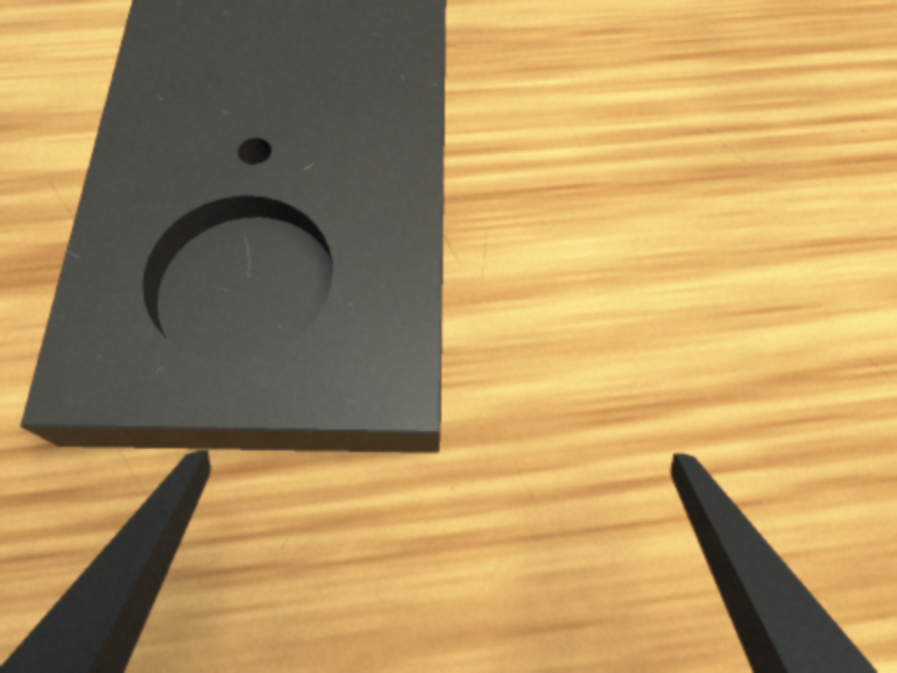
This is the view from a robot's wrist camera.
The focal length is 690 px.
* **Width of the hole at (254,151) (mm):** 8
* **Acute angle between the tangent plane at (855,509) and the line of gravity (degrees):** 90
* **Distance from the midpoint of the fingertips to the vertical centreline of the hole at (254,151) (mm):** 94
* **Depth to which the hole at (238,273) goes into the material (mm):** 9
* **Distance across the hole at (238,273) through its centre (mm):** 42
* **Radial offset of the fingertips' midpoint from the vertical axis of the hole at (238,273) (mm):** 66
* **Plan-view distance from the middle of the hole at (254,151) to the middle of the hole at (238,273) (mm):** 34
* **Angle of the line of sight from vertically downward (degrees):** 23
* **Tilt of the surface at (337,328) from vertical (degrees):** 90
